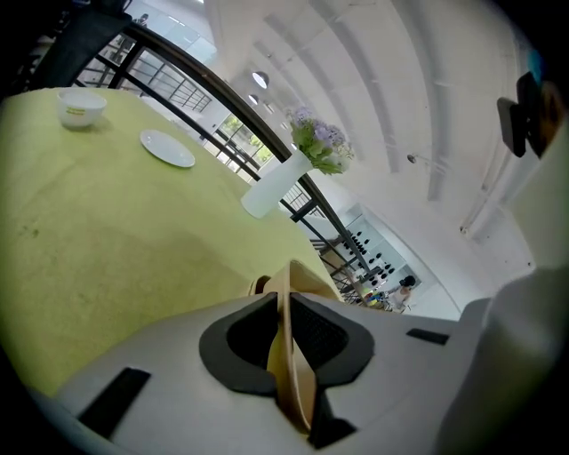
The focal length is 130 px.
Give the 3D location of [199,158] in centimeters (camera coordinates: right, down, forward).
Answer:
(-26.7, -21.1, 35.3)

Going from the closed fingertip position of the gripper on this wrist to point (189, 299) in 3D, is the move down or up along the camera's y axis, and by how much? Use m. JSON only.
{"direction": "down", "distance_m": 0.029}

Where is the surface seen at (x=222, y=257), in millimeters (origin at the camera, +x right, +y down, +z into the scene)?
(-103, 52, 207)

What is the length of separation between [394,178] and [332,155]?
15.306 ft

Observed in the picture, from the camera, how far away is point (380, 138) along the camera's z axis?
2.807m

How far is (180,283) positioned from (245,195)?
313 millimetres

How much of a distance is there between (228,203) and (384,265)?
17.507 feet

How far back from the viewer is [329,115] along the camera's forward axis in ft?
11.992

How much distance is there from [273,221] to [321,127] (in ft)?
1.190

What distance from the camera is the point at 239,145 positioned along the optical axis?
4.358 metres

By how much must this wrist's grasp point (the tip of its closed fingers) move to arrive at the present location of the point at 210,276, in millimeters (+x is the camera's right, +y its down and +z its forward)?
(-110, 17, 54)

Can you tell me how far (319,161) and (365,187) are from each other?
14.908ft

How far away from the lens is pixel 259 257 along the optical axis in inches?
11.49

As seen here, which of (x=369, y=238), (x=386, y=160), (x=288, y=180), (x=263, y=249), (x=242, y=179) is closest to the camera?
(x=263, y=249)

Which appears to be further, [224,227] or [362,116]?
[362,116]

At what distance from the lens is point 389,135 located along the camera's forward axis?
249.1 centimetres

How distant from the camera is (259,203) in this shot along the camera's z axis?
0.392 metres

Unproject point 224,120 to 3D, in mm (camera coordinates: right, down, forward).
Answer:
(-2315, -4055, 4102)

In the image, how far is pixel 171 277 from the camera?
0.118m

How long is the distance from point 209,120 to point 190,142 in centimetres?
577.0

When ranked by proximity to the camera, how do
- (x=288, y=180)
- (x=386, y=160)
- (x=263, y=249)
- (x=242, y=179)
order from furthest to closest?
(x=386, y=160) > (x=242, y=179) > (x=288, y=180) > (x=263, y=249)

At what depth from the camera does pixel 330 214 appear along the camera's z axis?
1042mm

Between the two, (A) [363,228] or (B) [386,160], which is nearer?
(B) [386,160]

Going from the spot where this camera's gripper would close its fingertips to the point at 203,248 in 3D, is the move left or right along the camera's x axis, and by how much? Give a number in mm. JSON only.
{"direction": "left", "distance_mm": 132}

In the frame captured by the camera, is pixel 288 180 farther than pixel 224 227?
Yes

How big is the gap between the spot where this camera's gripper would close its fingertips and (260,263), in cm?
18.4

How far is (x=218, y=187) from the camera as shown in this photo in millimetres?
346
